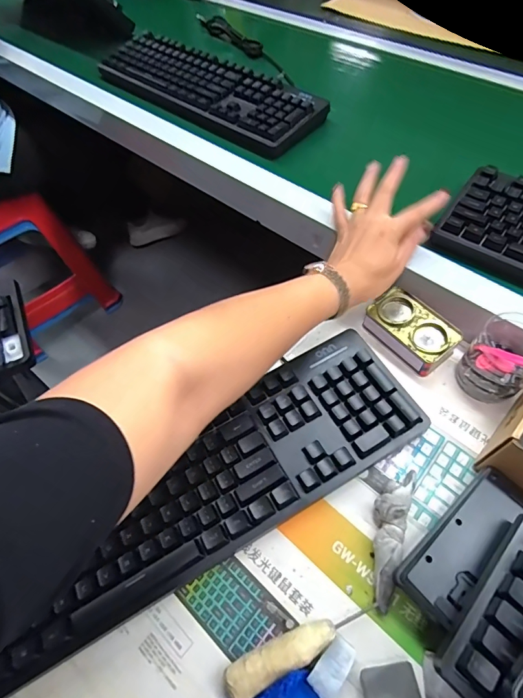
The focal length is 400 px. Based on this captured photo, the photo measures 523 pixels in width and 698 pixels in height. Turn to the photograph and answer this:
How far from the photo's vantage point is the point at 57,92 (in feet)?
3.206

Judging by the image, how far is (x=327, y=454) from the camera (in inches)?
15.18

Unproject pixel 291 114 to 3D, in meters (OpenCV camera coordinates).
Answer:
(0.045, -0.348, 0.600)

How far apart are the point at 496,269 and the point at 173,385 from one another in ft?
1.283

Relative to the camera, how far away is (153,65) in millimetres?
712

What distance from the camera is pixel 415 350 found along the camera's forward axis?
439 mm

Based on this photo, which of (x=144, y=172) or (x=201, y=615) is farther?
(x=144, y=172)

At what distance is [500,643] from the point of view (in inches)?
10.47

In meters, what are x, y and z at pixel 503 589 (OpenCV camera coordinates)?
(0.170, 0.169, 0.284)

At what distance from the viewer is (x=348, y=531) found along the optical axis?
0.372 metres

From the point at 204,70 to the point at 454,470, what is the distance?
0.724 metres

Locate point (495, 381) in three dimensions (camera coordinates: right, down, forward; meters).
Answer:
(0.238, 0.033, 0.410)

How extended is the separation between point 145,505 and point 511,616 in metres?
0.292

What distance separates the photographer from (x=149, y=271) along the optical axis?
1707 mm

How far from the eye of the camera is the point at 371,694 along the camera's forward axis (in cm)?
30.1

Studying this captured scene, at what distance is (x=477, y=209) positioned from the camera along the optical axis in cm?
46.8

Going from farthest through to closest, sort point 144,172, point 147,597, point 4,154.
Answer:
point 144,172 → point 4,154 → point 147,597

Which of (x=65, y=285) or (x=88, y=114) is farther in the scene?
(x=65, y=285)

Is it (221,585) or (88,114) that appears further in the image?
(88,114)

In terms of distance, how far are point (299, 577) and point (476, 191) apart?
0.468 m

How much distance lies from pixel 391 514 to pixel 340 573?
0.070 metres

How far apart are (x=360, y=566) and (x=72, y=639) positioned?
244mm

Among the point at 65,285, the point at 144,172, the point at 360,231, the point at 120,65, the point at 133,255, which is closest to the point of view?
the point at 360,231
